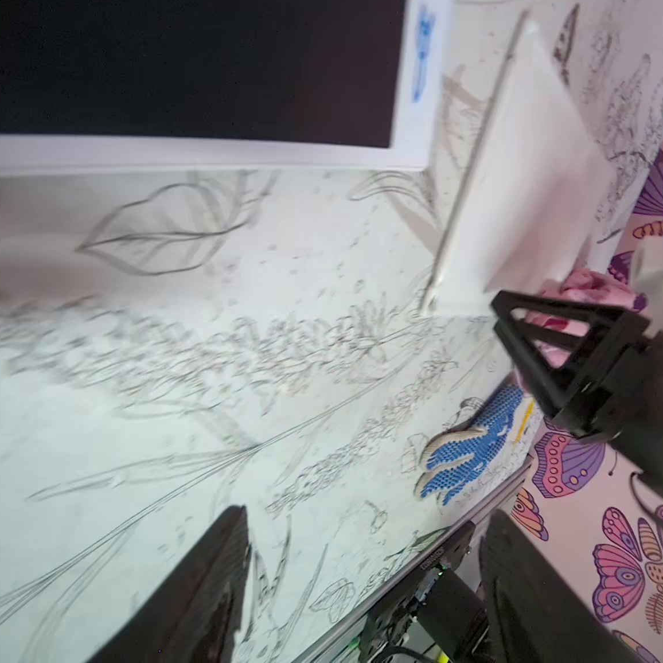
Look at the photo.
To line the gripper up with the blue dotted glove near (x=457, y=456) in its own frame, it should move 8 cm to the right and 18 cm down.
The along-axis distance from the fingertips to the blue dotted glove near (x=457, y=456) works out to 19 cm.
